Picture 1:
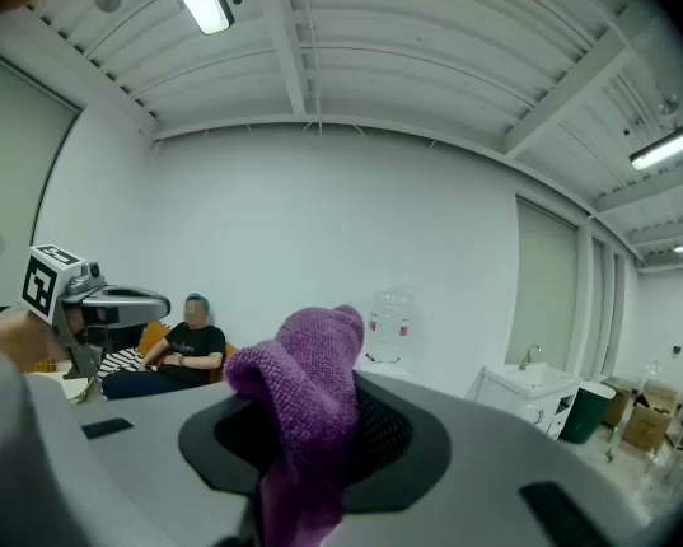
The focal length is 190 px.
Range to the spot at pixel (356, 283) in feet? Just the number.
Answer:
5.2
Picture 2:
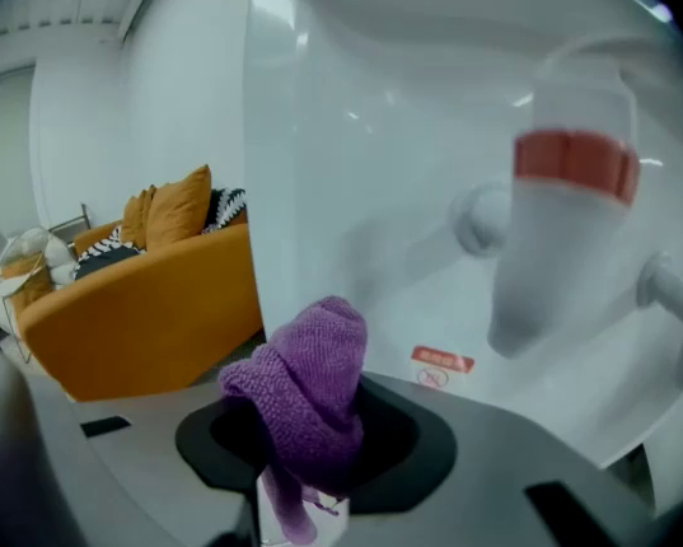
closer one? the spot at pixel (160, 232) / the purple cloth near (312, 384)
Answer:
purple cloth near (312, 384)
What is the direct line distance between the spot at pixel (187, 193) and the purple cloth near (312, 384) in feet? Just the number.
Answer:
2.1
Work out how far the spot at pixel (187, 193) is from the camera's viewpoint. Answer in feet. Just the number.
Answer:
1.4
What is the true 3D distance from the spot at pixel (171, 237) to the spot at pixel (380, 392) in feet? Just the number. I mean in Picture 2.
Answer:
2.2
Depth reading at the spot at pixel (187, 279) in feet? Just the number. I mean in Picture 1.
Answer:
5.0
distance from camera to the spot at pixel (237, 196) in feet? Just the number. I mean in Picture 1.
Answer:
5.4
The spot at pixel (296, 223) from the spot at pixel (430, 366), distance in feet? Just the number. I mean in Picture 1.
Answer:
5.7
